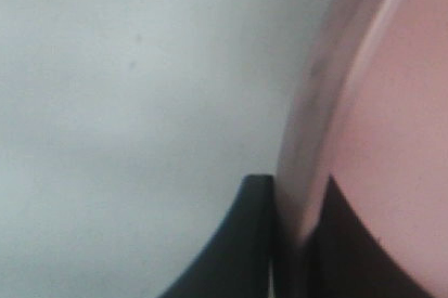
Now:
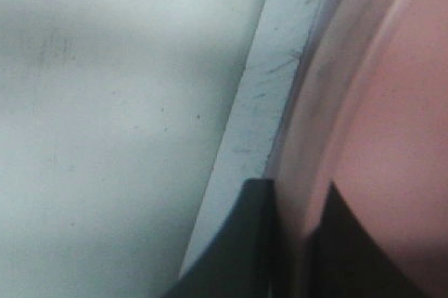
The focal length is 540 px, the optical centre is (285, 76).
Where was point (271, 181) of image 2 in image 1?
on the gripper
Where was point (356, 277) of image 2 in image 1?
on the gripper
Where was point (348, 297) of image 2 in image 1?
on the gripper
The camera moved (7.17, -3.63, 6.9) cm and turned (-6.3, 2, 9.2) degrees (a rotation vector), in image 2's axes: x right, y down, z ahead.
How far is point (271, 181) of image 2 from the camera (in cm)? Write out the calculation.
Same point in image 1: it moves with the camera, so can't triangulate
Estimated depth ≈ 11.3 cm
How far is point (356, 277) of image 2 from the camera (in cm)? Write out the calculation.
Same point in image 1: it moves with the camera, so can't triangulate
Estimated depth ≈ 7.7 cm
